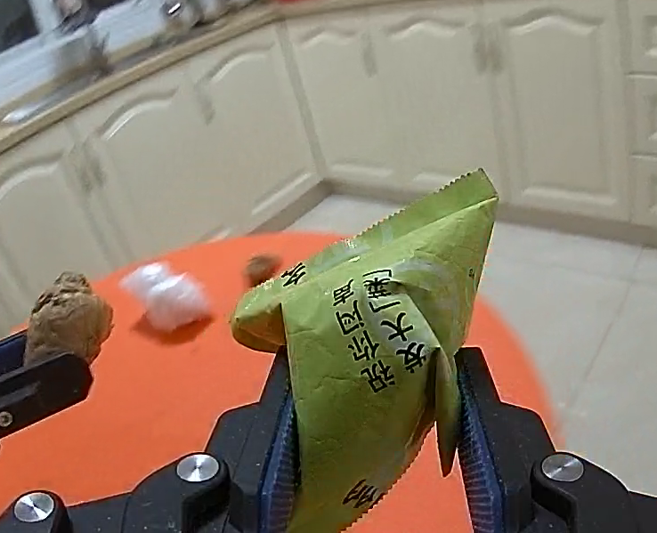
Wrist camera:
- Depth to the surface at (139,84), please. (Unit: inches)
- About 58.5 in
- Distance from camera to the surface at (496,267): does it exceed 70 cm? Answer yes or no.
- Yes
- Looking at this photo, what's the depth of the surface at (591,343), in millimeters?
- About 1170 mm
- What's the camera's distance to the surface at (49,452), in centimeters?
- About 36.1 cm
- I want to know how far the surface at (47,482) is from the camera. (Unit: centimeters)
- About 33.4 cm
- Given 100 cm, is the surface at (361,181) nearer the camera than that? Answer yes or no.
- No
